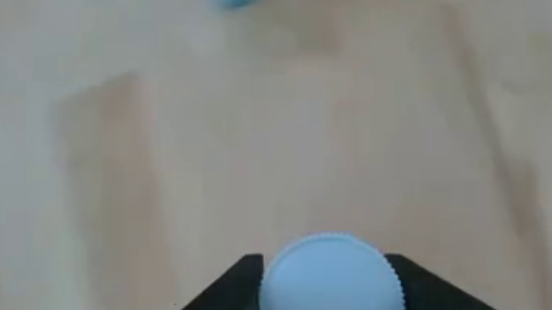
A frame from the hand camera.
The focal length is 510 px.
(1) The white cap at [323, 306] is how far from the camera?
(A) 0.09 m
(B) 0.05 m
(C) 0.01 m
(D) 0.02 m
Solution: (A) 0.09 m
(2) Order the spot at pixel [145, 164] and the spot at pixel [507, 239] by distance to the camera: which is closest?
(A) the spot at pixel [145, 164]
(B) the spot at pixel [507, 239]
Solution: (B) the spot at pixel [507, 239]
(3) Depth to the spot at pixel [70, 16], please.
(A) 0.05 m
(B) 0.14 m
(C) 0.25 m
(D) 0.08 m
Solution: (C) 0.25 m
